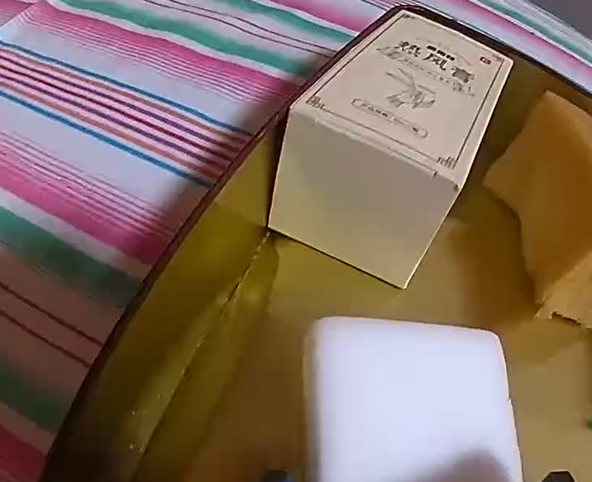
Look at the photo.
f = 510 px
Q1. Point (349, 291) or point (514, 132): which one is nearer the camera?
A: point (349, 291)
B: point (514, 132)
A1. A

Q2. Is point (588, 47) nearer than 0.1 m to the camera or not?
A: No
B: Yes
A2. A

Q3. Which one is closer up, point (255, 112) or point (273, 23)?
A: point (273, 23)
B: point (255, 112)
A3. B

